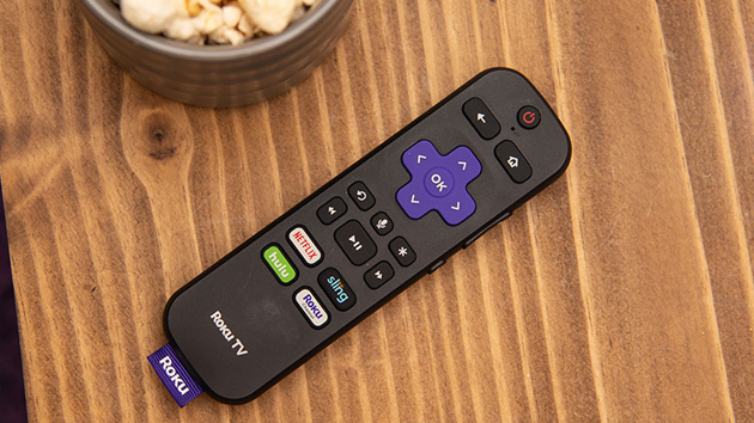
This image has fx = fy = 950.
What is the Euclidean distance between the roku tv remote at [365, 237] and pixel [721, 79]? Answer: The distance is about 127 mm.
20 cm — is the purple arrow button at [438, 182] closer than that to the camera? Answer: no
